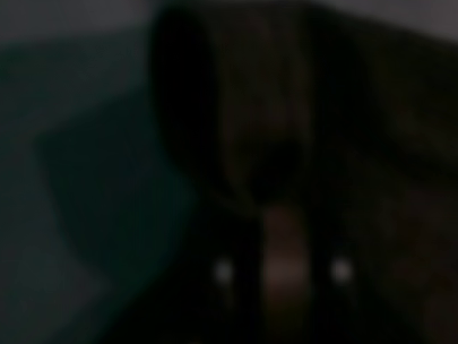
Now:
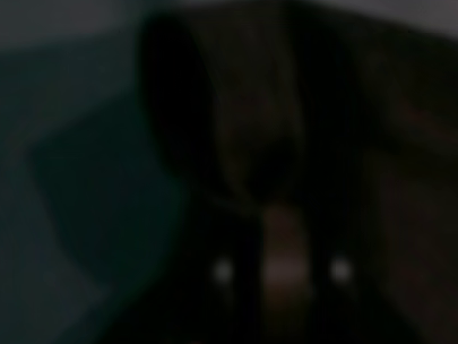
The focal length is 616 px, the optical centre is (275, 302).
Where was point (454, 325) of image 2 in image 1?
[457, 331]
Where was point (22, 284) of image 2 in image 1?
[29, 278]
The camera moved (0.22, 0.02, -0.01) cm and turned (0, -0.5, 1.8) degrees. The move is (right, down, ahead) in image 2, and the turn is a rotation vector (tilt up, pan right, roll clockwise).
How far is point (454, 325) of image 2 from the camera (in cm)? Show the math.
In image 1: (457, 331)
Lens distortion: small
Corrected for the turn = (457, 331) rotated by (0, 0.5, -1.8) degrees = (464, 325)
Disparity in x = 464 − 454 = 10 px
Pixels from centre = 464 − 275 = 189 px
Depth = (focal length × move right − pixels from centre × move ahead) / disparity = (616 × 0.22 − 189 × (-0.01)) / 10 = (135.52 − (-1.89)) / 10 = 137.41 / 10 = 13.7 cm
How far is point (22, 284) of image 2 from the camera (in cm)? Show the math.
In image 1: (29, 278)
Lens distortion: small
Corrected for the turn = (29, 278) rotated by (0, 0.5, -1.8) degrees = (35, 286)
Disparity in x = 35 − 22 = 13 px
Pixels from centre = 35 − 275 = -240 px
Depth = (focal length × move right − pixels from centre × move ahead) / disparity = (616 × 0.22 − (-240) × (-0.01)) / 13 = (135.52 − 2.4) / 13 = 133.12 / 13 = 10.2 cm
